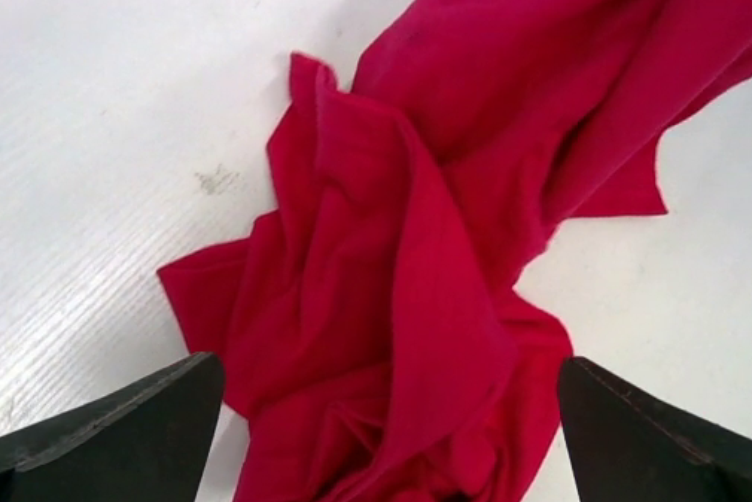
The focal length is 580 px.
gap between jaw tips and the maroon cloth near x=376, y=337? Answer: 5.1in away.
